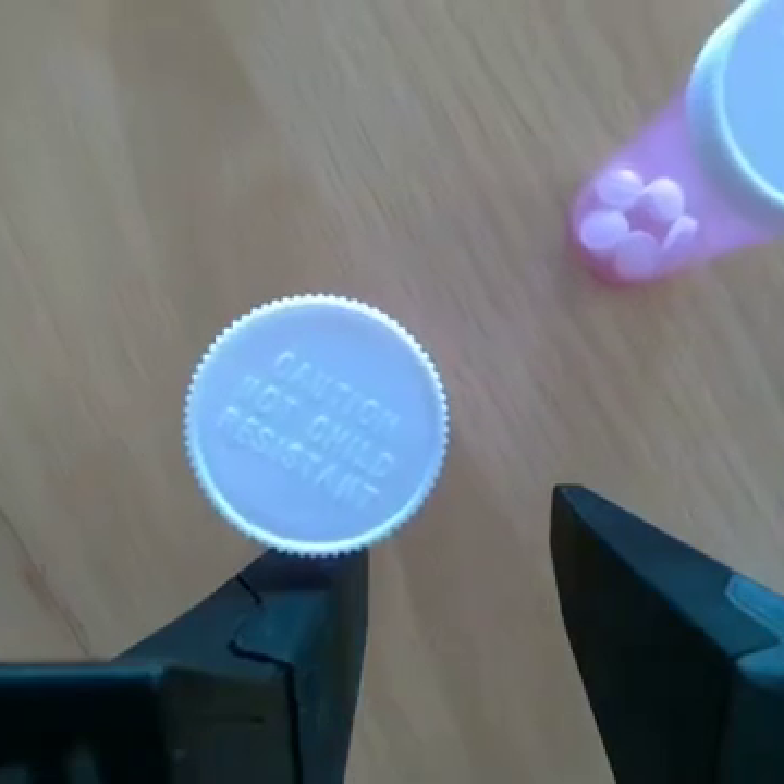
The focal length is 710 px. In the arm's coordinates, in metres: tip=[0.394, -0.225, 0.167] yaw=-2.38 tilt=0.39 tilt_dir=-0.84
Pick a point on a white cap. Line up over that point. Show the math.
White cap: at (314, 399)
Spot straight below the gripper: (459, 496)
Gap right in the picture ~ -0.020 m
Gap up in the picture ~ 0.017 m
Picture right, in the arm's axes = (cos(yaw), sin(yaw)) = (cos(-2.38), sin(-2.38)) = (-0.724, -0.690)
Picture up, in the arm's axes = (-sin(yaw), cos(yaw)) = (0.690, -0.724)
Move = gap right * picture right + gap up * picture up = -0.020 * (-0.724, -0.690) + 0.017 * (0.690, -0.724) = (0.026, 0.001) m
Goal = tip + move = (0.394, -0.225) + (0.026, 0.001) = (0.420, -0.224) m
Distance to move = sqrt(0.026**2 + 0.001**2) = 0.026 m
Already lined up (within 0.02 m)? 0.026 >= 0.02, so no
